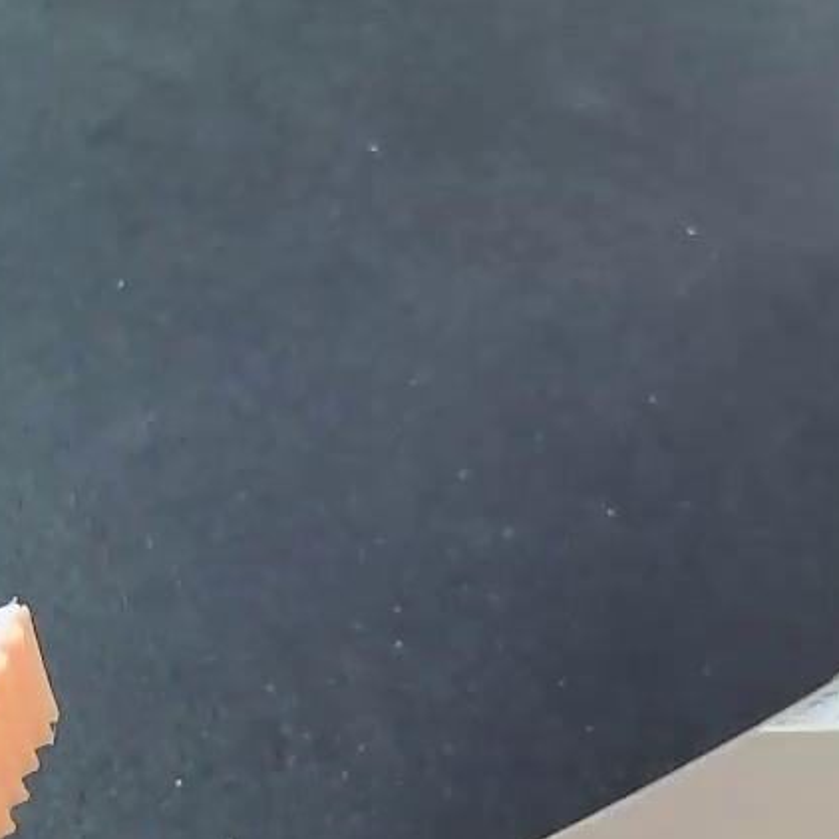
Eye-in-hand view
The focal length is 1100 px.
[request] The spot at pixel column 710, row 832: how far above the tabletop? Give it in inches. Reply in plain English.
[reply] Its height is 3.4 inches.
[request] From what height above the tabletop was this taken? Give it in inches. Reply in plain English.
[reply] The camera is at 12.0 inches.
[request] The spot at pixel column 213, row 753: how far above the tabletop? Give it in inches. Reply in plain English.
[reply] Its height is 0.0 inches.
